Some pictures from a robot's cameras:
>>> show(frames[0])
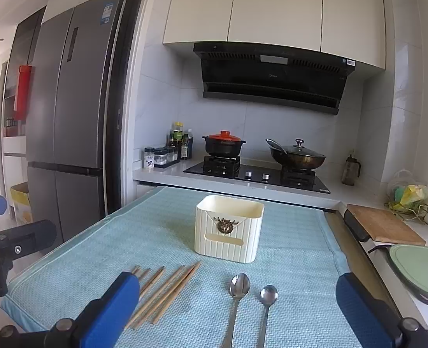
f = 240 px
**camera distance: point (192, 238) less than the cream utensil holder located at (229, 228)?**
Nope

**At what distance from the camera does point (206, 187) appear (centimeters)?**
Around 111.0 centimeters

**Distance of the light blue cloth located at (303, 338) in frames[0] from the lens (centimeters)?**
Around 32.1 centimeters

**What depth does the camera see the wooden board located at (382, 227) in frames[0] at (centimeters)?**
Around 63.0 centimeters

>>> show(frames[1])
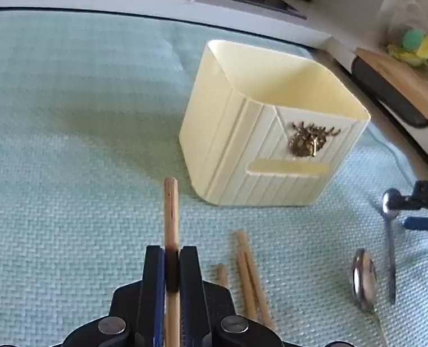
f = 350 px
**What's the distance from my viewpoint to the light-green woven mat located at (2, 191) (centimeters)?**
Around 27.9 centimeters

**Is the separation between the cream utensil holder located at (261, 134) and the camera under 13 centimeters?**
Nope

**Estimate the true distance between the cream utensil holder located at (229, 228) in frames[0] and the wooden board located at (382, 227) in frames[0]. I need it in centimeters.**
Around 52.7 centimeters

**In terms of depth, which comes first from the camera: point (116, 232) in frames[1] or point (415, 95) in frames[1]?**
Point (116, 232) in frames[1]

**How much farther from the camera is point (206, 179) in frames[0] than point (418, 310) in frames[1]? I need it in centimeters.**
78.3 centimeters

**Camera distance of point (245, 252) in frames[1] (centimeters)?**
Around 31.0 centimeters

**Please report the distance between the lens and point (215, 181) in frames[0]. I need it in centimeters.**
Around 109.5 centimeters

